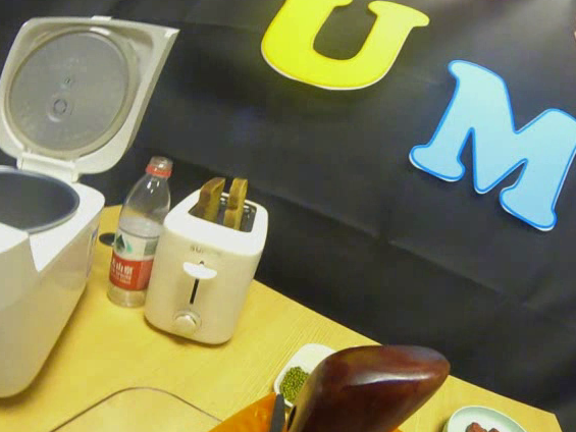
Can you tell me which is farther away, the spot at pixel column 160, row 414 or the glossy dark wooden spoon at pixel column 350, row 407?
the spot at pixel column 160, row 414
Can you tell me which is farther away, the spot at pixel column 540, row 430 or the spot at pixel column 455, row 87?
the spot at pixel column 455, row 87
Can you tell me which is farther away, the spot at pixel column 70, row 273 or the spot at pixel column 222, row 143?
the spot at pixel column 222, row 143
What's the camera's distance to the spot at pixel column 459, row 216 in mm?
approximately 564mm
What's the camera depth reading for the spot at pixel column 254, row 299 in mm?
approximately 535mm
What's the as-the-crow-flies distance from the spot at pixel column 540, row 430 to the glossy dark wooden spoon at pixel column 350, row 407 in mm?
approximately 654mm
